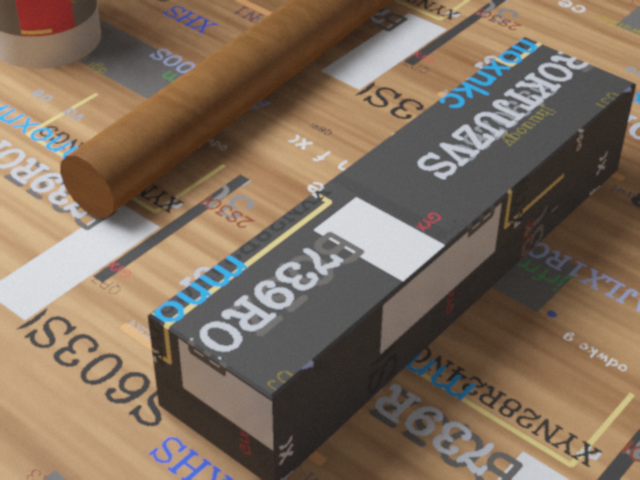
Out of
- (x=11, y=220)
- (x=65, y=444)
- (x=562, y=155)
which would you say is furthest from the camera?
(x=11, y=220)

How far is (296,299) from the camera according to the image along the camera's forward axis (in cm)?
32.9

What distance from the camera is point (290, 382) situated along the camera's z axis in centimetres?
30.7

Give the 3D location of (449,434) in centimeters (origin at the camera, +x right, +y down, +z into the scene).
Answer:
(3.7, 5.6, 34.3)

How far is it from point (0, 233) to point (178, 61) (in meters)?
0.117

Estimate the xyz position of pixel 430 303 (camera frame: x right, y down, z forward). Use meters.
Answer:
(0.033, 0.019, 0.355)

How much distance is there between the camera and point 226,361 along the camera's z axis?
0.311 meters

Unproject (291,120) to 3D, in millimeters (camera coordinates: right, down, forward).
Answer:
(-11, -45, 456)

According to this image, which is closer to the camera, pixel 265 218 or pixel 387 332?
pixel 387 332

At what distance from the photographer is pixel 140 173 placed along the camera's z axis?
40.6 cm

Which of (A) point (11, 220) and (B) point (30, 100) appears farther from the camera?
(B) point (30, 100)

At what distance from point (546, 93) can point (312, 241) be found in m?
0.109

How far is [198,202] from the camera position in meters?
0.419

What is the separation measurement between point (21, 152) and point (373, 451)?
0.607ft

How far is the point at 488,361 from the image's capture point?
0.365 meters

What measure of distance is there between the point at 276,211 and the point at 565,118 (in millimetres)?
103

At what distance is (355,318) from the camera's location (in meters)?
0.323

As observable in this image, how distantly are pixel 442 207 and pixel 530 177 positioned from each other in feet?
0.108

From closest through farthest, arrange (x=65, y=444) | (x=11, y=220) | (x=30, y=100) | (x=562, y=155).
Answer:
(x=65, y=444) < (x=562, y=155) < (x=11, y=220) < (x=30, y=100)

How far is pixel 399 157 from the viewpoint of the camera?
376 millimetres

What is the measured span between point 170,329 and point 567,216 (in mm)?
160

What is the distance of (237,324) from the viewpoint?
32.1 cm
